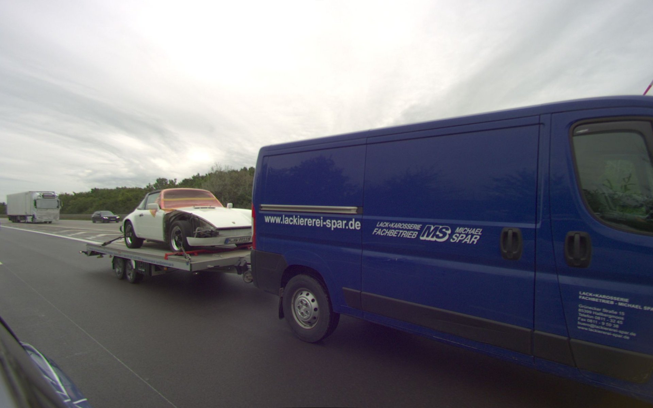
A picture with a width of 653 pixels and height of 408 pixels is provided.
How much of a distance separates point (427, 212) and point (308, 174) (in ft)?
4.88

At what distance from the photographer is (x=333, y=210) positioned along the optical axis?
3438mm

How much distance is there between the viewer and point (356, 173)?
11.1 feet

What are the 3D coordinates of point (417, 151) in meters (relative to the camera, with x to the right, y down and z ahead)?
(0.84, -0.44, 2.96)

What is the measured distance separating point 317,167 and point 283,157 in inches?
21.3

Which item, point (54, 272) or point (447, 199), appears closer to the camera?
point (447, 199)

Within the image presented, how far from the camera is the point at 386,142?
311cm

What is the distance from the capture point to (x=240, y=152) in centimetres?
448

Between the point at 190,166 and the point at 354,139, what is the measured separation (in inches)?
125

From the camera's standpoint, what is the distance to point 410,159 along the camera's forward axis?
2.97 meters

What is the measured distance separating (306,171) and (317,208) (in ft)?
1.42

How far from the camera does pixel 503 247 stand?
96.4 inches

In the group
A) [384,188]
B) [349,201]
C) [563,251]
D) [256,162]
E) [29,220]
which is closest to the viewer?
[563,251]

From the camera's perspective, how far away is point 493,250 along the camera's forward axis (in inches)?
96.9

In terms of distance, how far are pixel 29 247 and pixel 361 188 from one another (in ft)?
58.0

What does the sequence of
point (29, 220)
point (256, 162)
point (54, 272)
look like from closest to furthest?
point (256, 162)
point (54, 272)
point (29, 220)

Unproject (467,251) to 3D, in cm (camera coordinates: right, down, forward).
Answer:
(110, 35, 255)

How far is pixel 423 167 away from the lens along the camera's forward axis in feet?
9.44

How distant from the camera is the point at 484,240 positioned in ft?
8.25

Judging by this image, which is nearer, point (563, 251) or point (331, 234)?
point (563, 251)

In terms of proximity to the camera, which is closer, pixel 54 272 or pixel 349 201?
pixel 349 201

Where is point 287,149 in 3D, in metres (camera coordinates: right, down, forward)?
(-0.39, -0.60, 3.92)

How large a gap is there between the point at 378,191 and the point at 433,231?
610 mm
